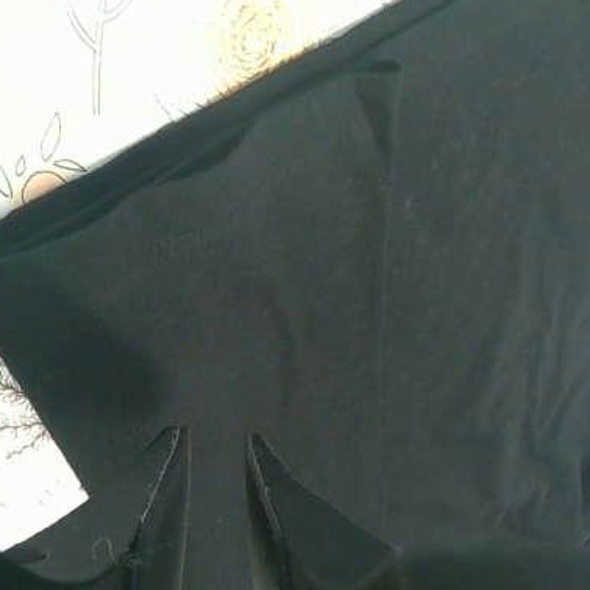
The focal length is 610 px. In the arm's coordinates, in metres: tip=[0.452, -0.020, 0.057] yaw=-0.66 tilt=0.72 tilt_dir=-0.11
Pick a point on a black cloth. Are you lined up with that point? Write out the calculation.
Black cloth: pixel (387, 263)
Where the gripper would land if it went straight down: (132, 378)
Gap right in the picture ~ 0.104 m
Gap up in the picture ~ 0.013 m
Picture right, in the arm's axes = (cos(yaw), sin(yaw)) = (cos(-0.66), sin(-0.66)) = (0.790, -0.613)
Picture up, in the arm's axes = (-sin(yaw), cos(yaw)) = (0.613, 0.790)
Move = gap right * picture right + gap up * picture up = 0.104 * (0.790, -0.613) + 0.013 * (0.613, 0.790) = (0.090, -0.053) m
Goal = tip + move = (0.452, -0.020) + (0.090, -0.053) = (0.542, -0.073) m
Length of the move = sqrt(0.090**2 + (-0.053)**2) = 0.104 m
Lined up (within 0.02 m)? 0.104 >= 0.02, so no
